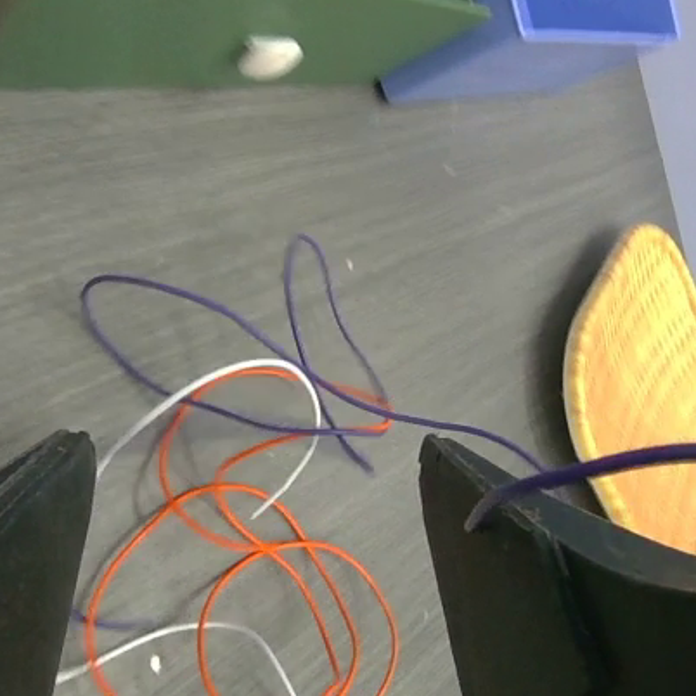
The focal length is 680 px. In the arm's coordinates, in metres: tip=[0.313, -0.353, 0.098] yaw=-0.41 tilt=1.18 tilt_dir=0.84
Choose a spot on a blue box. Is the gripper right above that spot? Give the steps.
Blue box: pixel (575, 12)
Going straight down, the gripper lands at: (98, 468)
Error right in the image ~ 0.257 m
Error up in the image ~ 0.264 m
Image right, in the arm's axes = (cos(yaw), sin(yaw)) = (cos(-0.41), sin(-0.41)) = (0.917, -0.399)
Image up, in the arm's axes = (-sin(yaw), cos(yaw)) = (0.399, 0.917)
Move = error right * image right + error up * image up = 0.257 * (0.917, -0.399) + 0.264 * (0.399, 0.917) = (0.341, 0.140) m
New position = tip + move = (0.313, -0.353) + (0.341, 0.140) = (0.654, -0.213) m
Distance to move = sqrt(0.341**2 + 0.140**2) = 0.369 m
Lined up (within 0.02 m)? 0.369 >= 0.02, so no
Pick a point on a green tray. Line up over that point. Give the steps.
Green tray: pixel (59, 19)
Going straight down, the gripper lands at: (98, 468)
Error right in the image ~ -0.039 m
Error up in the image ~ 0.110 m
Image right, in the arm's axes = (cos(yaw), sin(yaw)) = (cos(-0.41), sin(-0.41)) = (0.917, -0.399)
Image up, in the arm's axes = (-sin(yaw), cos(yaw)) = (0.399, 0.917)
Move = error right * image right + error up * image up = -0.039 * (0.917, -0.399) + 0.110 * (0.399, 0.917) = (0.008, 0.116) m
New position = tip + move = (0.313, -0.353) + (0.008, 0.116) = (0.321, -0.237) m
Distance to move = sqrt(0.008**2 + 0.116**2) = 0.116 m
Lined up to begin with (within 0.02 m)? 0.116 >= 0.02, so no
